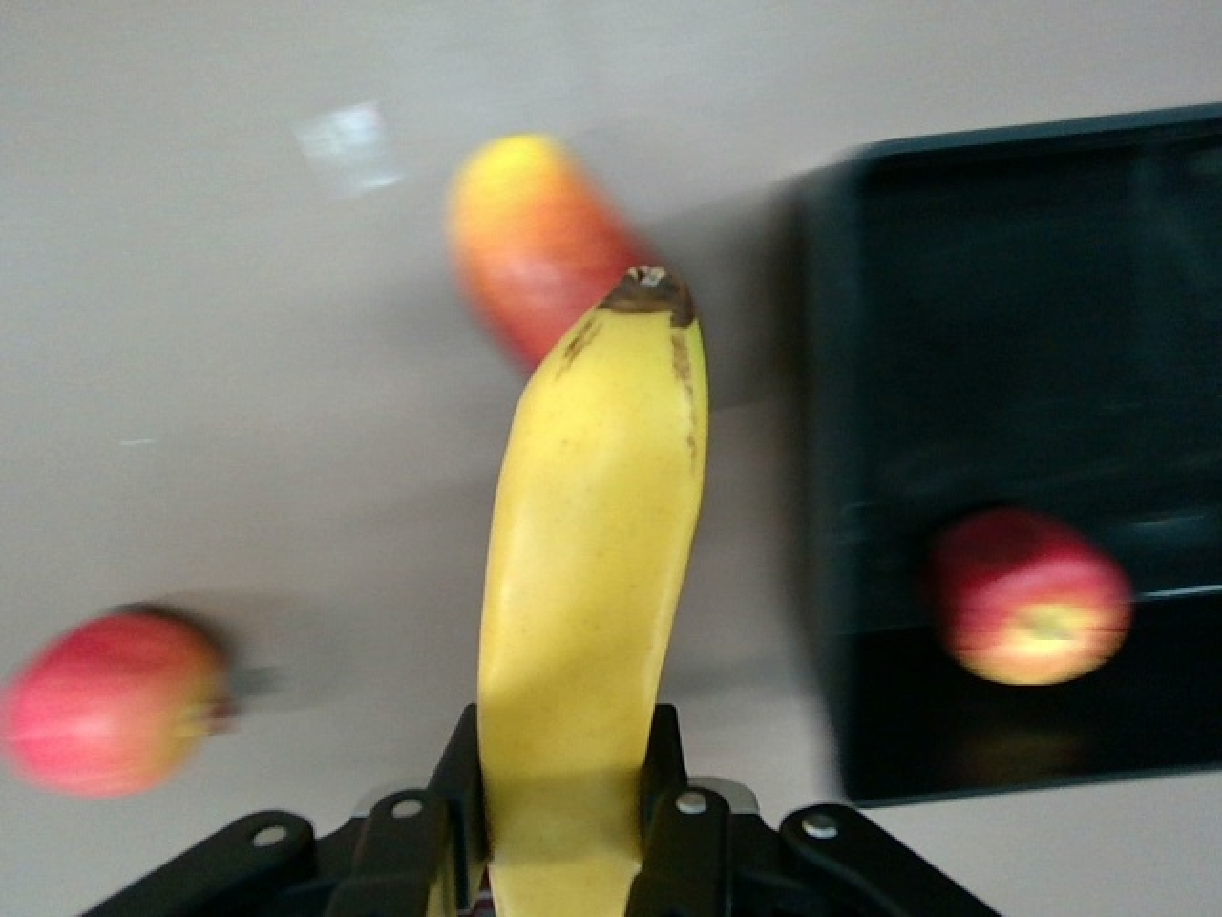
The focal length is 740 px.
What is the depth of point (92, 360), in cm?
31.2
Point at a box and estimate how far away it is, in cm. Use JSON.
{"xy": [1012, 342], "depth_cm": 31.8}
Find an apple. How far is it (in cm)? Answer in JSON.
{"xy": [1033, 602], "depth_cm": 29.6}
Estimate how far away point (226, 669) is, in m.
0.373
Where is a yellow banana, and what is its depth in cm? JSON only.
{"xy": [600, 486], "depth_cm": 11.7}
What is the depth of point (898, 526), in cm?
35.1
